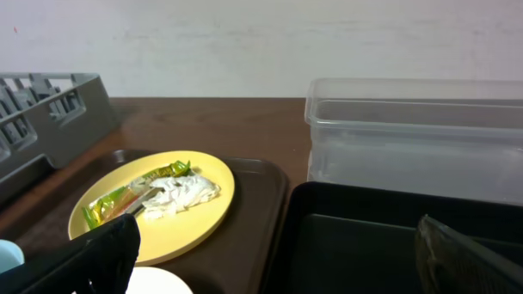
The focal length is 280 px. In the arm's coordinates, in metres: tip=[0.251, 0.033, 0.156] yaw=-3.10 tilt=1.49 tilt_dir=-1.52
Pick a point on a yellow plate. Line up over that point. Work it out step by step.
Yellow plate: at (173, 234)
Going straight down, the gripper lands: below the picture
Error right in the picture ≈ -0.122 m
Error up in the picture ≈ 0.144 m
Picture right, in the arm's axes = (cos(yaw), sin(yaw)) = (cos(-3.10), sin(-3.10)) = (-0.999, -0.042)
Picture up, in the arm's axes = (-sin(yaw), cos(yaw)) = (0.042, -0.999)
Move = error right * picture right + error up * picture up = -0.122 * (-0.999, -0.042) + 0.144 * (0.042, -0.999) = (0.128, -0.139) m
Target = tip + move = (0.251, 0.033) + (0.128, -0.139) = (0.379, -0.106) m
Length of the move = sqrt(0.128^2 + (-0.139)^2) = 0.189 m
Lined up already (within 0.02 m)? 0.189 >= 0.02, so no
